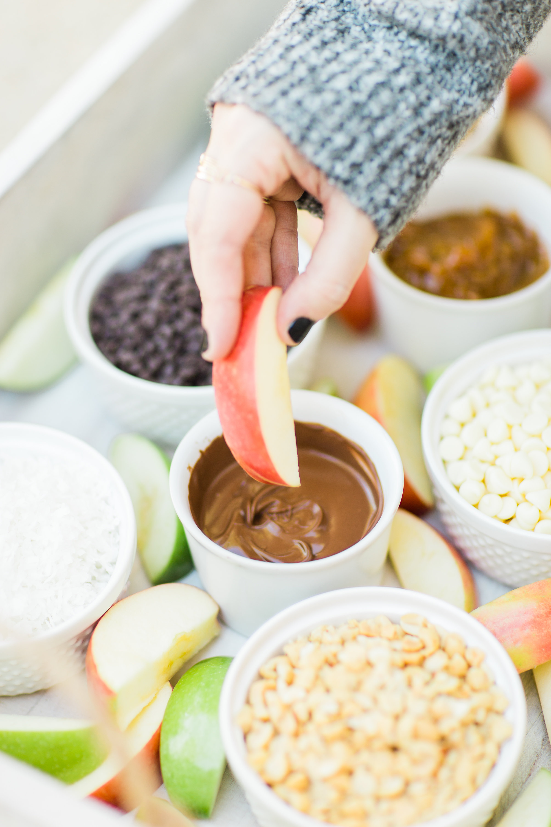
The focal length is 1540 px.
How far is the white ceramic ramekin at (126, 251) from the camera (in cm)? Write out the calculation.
Opposite edges: (111, 226), (299, 388)
Actual size ≈ 9.6 cm
Size in pixels = √((299 - 111)² + (388 - 226)²) = 248 px
Distance from the camera = focal length × actual size / size in pixels = 1540 × 9.6 / 248 = 59.6 cm
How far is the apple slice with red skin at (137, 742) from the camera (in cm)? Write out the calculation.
Opposite edges: (170, 683), (71, 790)
Actual size ≈ 4.8 cm
Size in pixels = √((170 - 71)² + (790 - 683)²) = 146 px
Distance from the camera = focal length × actual size / size in pixels = 1540 × 4.8 / 146 = 50.6 cm
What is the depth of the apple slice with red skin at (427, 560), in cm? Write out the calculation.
Opposite edges: (391, 528), (476, 607)
Actual size ≈ 4.2 cm
Size in pixels = √((476 - 391)² + (607 - 528)²) = 116 px
Distance from the camera = focal length × actual size / size in pixels = 1540 × 4.2 / 116 = 55.8 cm
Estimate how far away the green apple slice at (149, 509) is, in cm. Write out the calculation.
Opposite edges: (130, 434), (176, 580)
Actual size ≈ 5.7 cm
Size in pixels = √((176 - 130)² + (580 - 434)²) = 153 px
Distance from the camera = focal length × actual size / size in pixels = 1540 × 5.7 / 153 = 57.4 cm
